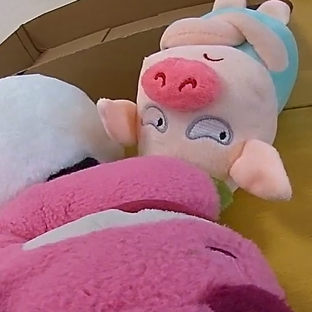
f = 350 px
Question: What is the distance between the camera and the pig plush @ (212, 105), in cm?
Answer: Approx. 17.7 centimetres

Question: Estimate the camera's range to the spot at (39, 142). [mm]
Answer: Approx. 200 millimetres

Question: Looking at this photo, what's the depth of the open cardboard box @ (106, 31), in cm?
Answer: Approx. 61.6 centimetres

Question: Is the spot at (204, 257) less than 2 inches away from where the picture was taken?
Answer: No

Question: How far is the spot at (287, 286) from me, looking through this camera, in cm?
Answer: Approx. 16.5 centimetres

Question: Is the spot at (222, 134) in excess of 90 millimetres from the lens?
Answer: Yes

